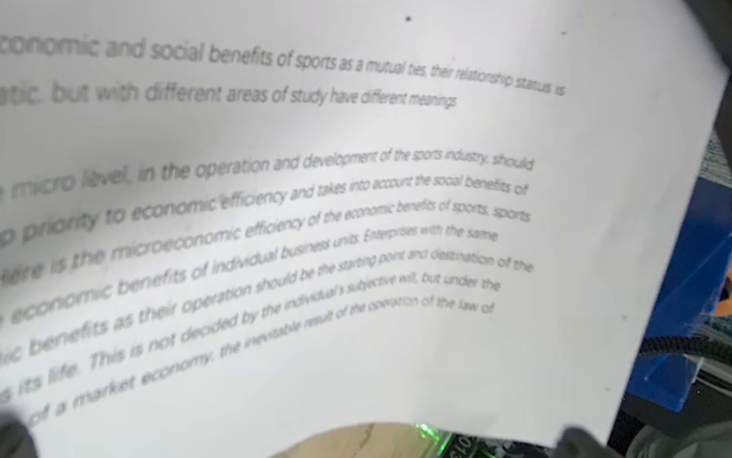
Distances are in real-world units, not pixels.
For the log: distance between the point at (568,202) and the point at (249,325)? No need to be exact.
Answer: About 99 mm.
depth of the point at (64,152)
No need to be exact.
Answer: About 80 mm.
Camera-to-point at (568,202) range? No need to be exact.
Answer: About 178 mm.
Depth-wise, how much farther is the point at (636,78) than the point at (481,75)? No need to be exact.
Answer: About 22 mm.
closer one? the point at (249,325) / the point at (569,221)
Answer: The point at (249,325).
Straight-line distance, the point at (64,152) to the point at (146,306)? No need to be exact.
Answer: About 34 mm.
